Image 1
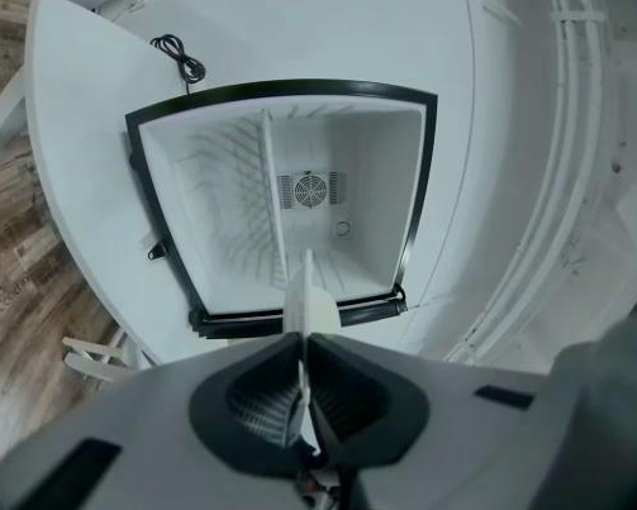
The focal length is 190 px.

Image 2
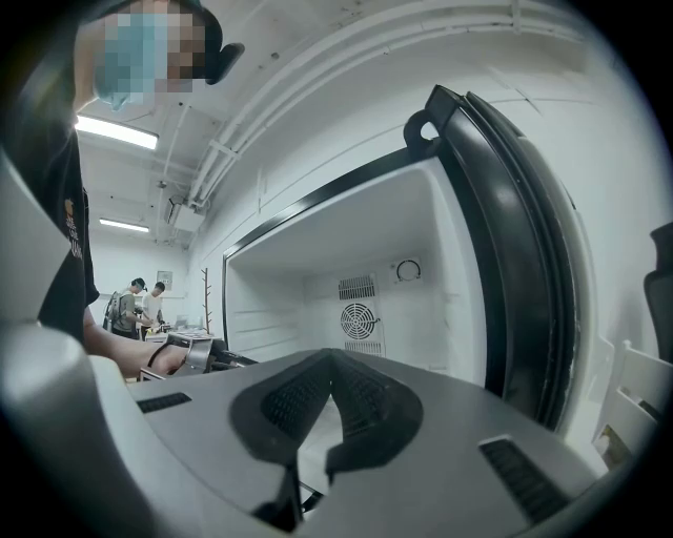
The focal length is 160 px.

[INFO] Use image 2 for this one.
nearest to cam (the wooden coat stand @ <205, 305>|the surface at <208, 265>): wooden coat stand @ <205, 305>
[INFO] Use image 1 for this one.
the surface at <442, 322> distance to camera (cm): 202.9
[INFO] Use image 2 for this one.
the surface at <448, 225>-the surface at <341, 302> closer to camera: surface at <448, 225>
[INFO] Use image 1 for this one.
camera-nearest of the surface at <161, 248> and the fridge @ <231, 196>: surface at <161, 248>
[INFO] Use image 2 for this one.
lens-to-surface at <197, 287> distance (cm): 267.8
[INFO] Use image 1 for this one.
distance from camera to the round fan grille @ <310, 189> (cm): 45.7
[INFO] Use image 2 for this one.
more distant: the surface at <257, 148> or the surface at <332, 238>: surface at <257, 148>
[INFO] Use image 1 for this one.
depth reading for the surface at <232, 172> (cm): 40.2
